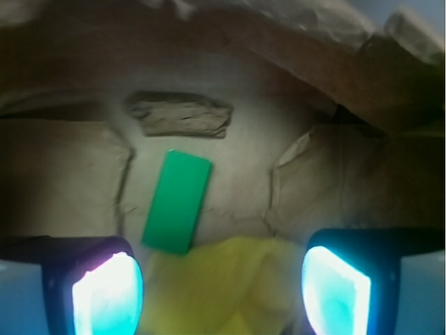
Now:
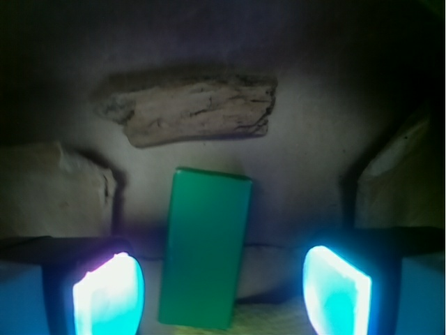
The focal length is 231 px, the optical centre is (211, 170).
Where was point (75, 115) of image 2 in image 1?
[111, 110]
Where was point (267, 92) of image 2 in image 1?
[226, 112]
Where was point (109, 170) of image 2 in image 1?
[127, 145]
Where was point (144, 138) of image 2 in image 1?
[151, 129]
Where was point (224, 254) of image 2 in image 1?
[189, 203]
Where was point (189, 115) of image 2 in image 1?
[180, 119]
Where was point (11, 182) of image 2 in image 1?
[57, 145]
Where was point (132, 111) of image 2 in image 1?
[148, 112]
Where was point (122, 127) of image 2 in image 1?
[138, 122]
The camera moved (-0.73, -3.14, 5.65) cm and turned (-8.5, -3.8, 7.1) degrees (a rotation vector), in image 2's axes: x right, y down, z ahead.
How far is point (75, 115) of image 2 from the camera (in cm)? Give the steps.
In image 1: (111, 110)
Lens distortion: too large to triangulate
Depth by eye ≈ 8.9 cm
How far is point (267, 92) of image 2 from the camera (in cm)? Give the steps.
In image 1: (226, 112)
Lens distortion: small
Corrected for the turn = (226, 112) rotated by (8.5, 3.8, -7.1) degrees = (233, 71)
Parallax in x = 233 − 267 = -34 px
Pixels from centre = 233 − 211 = 22 px
Depth = (focal length × move right − pixels from centre × move ahead) ÷ parallax = (231 × (-0.73) − 22 × 5.65) ÷ (-34) = (-168.63 − 124.3) ÷ (-34) = -292.93 ÷ (-34) = 8.6 cm
